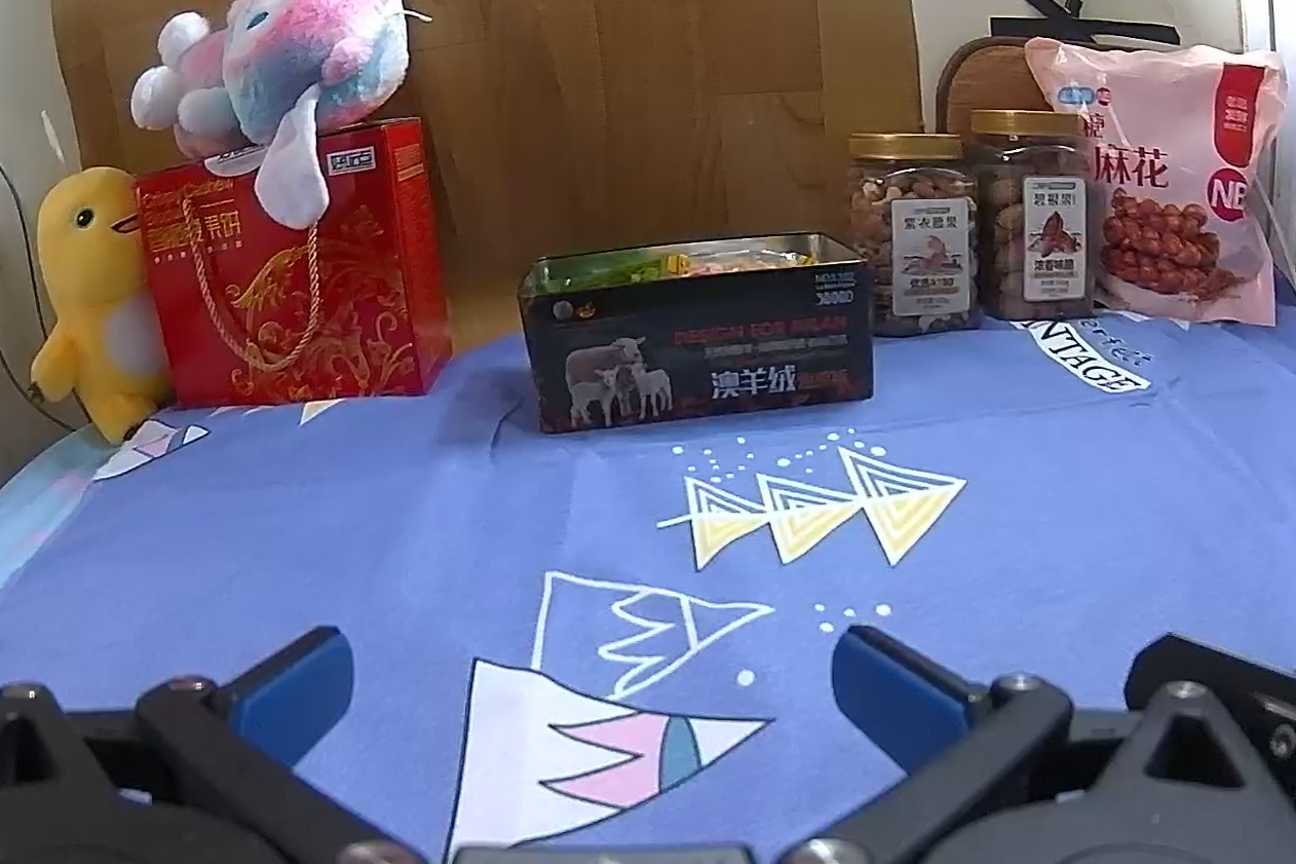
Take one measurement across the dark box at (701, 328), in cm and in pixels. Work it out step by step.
Actual span ≈ 19.8 cm
Endpoints: (527, 348), (870, 310)
Span in pixels = √((870 - 527)² + (348 - 310)²) = 345 px
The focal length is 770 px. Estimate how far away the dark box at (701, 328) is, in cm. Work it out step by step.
Depth = focal length × actual span / span in pixels = 770 × 19.8 / 345 = 44.2 cm
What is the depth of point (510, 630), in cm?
29.2
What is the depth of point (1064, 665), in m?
0.23
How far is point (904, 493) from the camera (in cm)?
34.4
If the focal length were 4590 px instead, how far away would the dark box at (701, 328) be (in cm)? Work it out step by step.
Depth = focal length × actual span / span in pixels = 4590 × 19.8 / 345 = 263.4 cm
